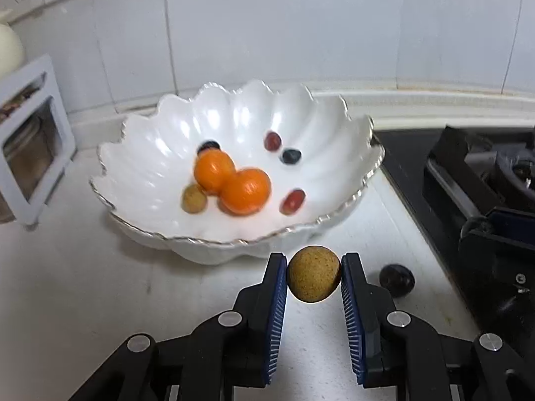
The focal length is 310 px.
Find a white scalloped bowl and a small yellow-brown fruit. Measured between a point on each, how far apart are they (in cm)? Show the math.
White scalloped bowl: pixel (147, 170), depth ≈ 30.0 cm
Small yellow-brown fruit: pixel (312, 273), depth ≈ 11.2 cm
Difference across the image ≈ 18.8 cm
Depth difference = 30.0 - 11.2 = 18.8 cm
Distance = sqrt(difference across the image^2 + depth difference^2) = sqrt(18.8^2 + 18.8^2) = 26.6 cm
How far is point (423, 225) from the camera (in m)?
0.29
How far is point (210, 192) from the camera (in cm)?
29.2
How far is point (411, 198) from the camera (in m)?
0.32
